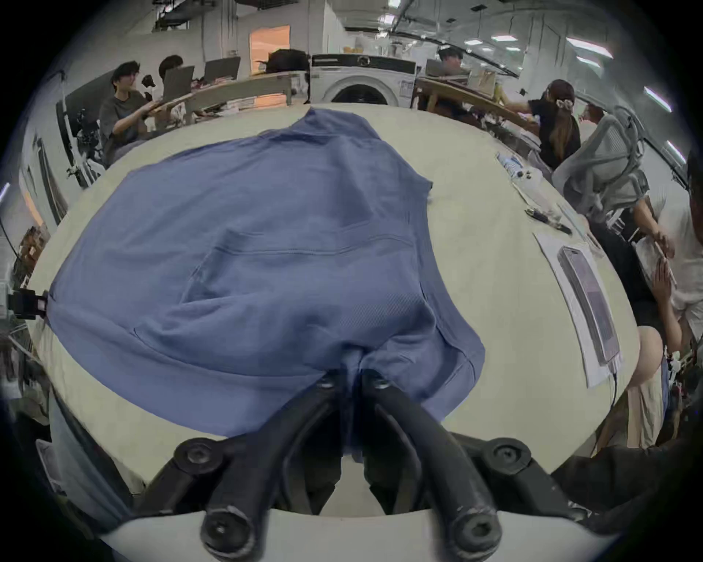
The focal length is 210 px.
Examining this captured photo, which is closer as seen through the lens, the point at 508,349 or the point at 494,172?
the point at 508,349

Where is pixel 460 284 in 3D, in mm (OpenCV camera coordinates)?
(88, 2, 153)

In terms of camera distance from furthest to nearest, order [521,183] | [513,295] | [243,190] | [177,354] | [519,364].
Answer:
[521,183] > [243,190] > [513,295] > [519,364] > [177,354]

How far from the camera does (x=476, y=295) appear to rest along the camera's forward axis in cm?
14.9

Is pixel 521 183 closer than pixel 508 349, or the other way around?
pixel 508 349

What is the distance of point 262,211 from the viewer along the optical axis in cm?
16.7

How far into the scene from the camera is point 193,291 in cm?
11.8

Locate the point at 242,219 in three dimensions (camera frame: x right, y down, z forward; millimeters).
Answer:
(-94, -54, 160)

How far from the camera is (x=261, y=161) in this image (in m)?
0.224

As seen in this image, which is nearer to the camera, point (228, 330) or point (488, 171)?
point (228, 330)

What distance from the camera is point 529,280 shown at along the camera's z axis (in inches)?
6.44

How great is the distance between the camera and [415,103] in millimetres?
912

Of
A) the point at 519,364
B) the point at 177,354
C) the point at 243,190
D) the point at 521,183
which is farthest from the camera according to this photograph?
the point at 521,183

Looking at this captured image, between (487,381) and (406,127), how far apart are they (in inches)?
20.44

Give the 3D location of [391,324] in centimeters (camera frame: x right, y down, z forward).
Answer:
(2.2, 2.4, 11.3)

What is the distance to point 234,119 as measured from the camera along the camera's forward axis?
43.4 cm

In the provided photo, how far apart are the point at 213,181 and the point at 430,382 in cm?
28.9

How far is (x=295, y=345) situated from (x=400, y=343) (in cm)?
5.9

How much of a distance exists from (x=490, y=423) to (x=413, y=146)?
0.402m

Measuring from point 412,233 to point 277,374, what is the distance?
0.138m

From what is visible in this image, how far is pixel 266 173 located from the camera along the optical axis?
0.676 feet

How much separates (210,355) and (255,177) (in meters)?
0.195

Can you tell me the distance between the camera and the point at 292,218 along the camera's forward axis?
16.5cm
